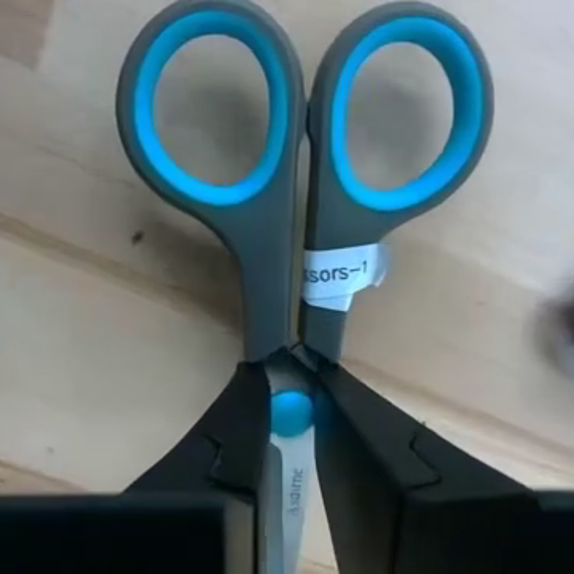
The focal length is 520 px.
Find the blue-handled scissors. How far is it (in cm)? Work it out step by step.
Position in the image: (247, 208)
Edges: (145, 180), (463, 180)
Apparent size = 463 − 145 = 318 px
True size ≈ 5.5 cm
Distance = focal length × true size / apparent size = 520 × 5.5 / 318 = 9.0 cm
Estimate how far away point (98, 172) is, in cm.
11.2
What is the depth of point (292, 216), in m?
0.091
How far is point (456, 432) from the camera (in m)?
0.130
